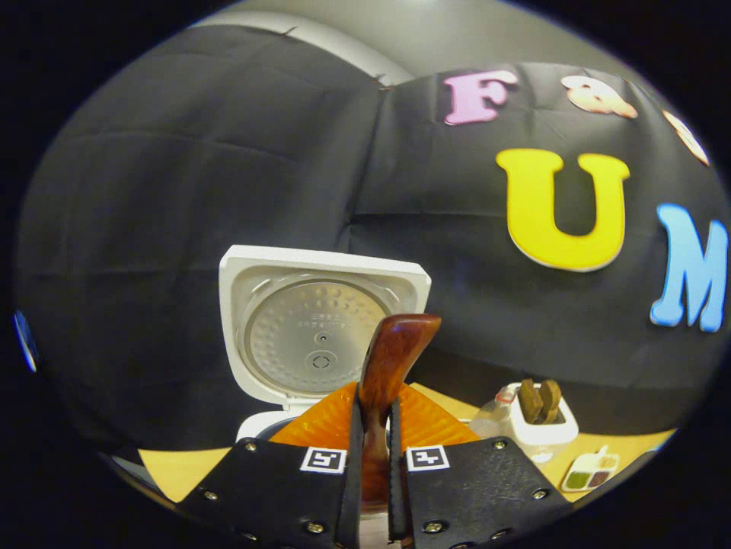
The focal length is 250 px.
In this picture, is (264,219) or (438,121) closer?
(438,121)

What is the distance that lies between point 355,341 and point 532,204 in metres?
0.523

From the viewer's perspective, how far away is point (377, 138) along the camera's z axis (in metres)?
0.787

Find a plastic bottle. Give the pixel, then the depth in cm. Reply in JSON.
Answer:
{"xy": [494, 416], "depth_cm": 26.7}

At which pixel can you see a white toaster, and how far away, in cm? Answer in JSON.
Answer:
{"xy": [541, 428], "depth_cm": 22.2}

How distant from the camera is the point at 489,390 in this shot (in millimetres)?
534

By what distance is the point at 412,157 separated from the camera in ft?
2.257

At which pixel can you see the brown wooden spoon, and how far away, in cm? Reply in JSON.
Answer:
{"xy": [393, 349], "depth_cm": 9.7}

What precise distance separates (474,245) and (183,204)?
3.013 feet

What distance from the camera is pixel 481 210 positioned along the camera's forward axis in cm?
56.4

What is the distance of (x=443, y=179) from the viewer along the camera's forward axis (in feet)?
2.032

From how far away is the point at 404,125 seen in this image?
28.12 inches

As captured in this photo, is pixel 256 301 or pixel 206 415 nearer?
pixel 256 301

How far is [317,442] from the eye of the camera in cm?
7.6

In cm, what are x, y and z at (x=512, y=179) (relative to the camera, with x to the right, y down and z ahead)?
(36.5, -27.4, 48.7)

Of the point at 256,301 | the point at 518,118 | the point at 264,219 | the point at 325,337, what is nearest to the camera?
the point at 256,301

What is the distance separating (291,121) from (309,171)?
0.265 metres

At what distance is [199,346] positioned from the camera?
727 mm

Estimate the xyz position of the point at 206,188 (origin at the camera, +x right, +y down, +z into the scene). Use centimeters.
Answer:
(-54.8, -33.6, 65.7)

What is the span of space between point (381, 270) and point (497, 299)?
0.439m
